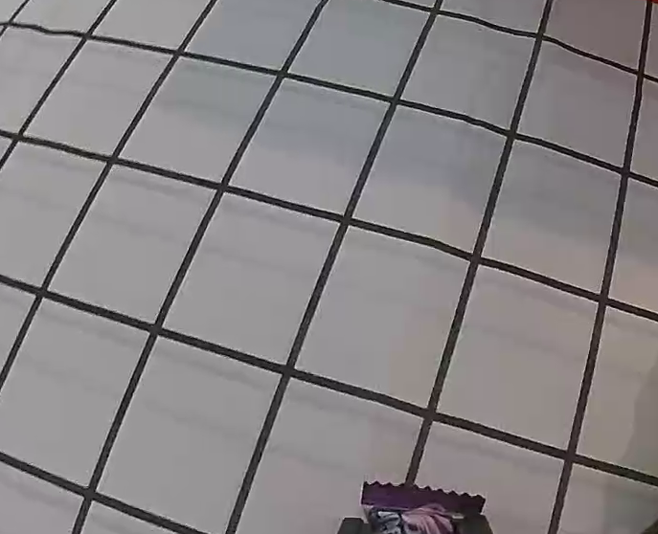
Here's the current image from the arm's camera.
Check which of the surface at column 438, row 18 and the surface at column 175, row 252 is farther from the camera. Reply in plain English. The surface at column 438, row 18, by depth.
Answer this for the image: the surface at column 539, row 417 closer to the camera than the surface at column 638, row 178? Yep
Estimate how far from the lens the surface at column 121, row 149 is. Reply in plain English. Looks like 8.5 inches.
